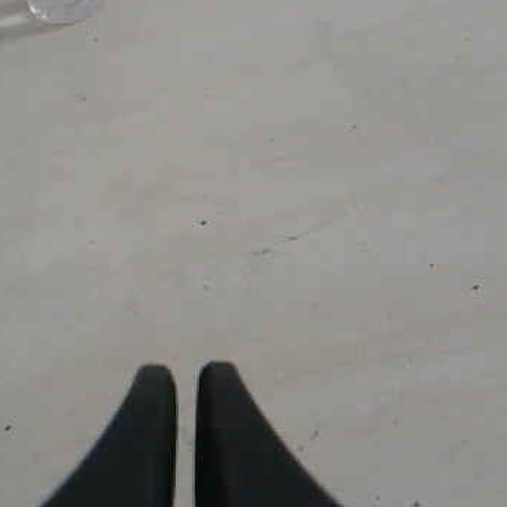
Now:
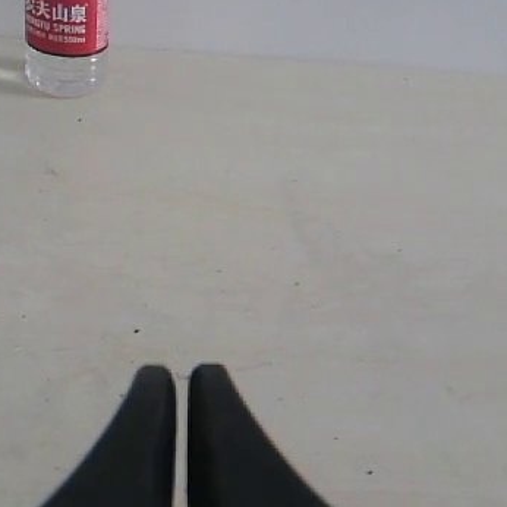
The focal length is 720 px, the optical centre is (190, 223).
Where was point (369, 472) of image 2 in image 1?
[475, 287]
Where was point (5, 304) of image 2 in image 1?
[71, 236]
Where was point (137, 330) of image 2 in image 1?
[203, 222]
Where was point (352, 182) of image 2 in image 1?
[389, 4]
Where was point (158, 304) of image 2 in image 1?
[218, 190]
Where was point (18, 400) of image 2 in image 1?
[107, 320]
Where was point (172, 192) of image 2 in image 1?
[204, 78]
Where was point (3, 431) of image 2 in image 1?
[101, 351]
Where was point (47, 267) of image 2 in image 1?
[101, 189]
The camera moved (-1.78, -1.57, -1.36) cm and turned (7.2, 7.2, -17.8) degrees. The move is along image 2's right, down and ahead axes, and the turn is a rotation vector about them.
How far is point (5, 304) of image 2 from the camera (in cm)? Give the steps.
Same point in image 1: (71, 236)
Lens distortion: small
With the camera's turn undone = (71, 236) rotated by (-7.2, -7.2, 17.8) degrees = (-37, 275)
Shift in x = -37 - 5 = -42 px
Pixels from centre = -37 - 190 = -227 px
Depth = (focal length * move right - pixels from centre * move ahead) / shift = (720 * (-1.78) - (-227) * (-1.36)) / (-42) = (-1281.6 - 308.72) / (-42) = -1590.32 / (-42) = 37.9 cm
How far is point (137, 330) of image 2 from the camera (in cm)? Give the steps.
Same point in image 1: (203, 222)
Lens distortion: small
With the camera's turn undone = (203, 222) rotated by (-7.2, -7.2, 17.8) degrees = (99, 302)
Shift in x = 99 - 137 = -38 px
Pixels from centre = 99 - 190 = -91 px
Depth = (focal length * move right - pixels from centre * move ahead) / shift = (720 * (-1.78) - (-91) * (-1.36)) / (-38) = (-1281.6 - 123.76) / (-38) = -1405.36 / (-38) = 37.0 cm
